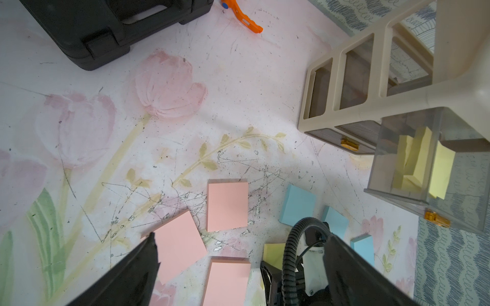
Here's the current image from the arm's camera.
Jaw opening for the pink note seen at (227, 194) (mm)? 75 mm
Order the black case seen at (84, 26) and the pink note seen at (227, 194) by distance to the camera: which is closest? the black case
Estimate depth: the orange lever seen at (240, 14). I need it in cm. 33.0 cm
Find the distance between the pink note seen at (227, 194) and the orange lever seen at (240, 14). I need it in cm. 32.1 cm
